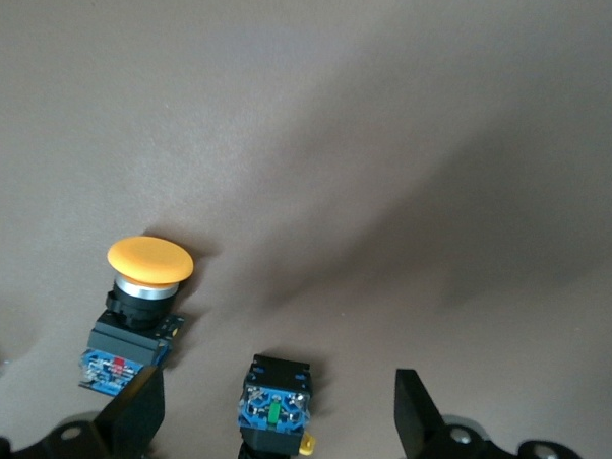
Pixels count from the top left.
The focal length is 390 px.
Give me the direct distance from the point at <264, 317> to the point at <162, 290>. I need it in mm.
57 mm.
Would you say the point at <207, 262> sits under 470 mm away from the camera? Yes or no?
Yes.
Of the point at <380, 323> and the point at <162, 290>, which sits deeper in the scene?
The point at <380, 323>.
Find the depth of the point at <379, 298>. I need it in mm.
209 mm.
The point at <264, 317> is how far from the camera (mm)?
214 mm.
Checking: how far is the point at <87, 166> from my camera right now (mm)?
200 mm.
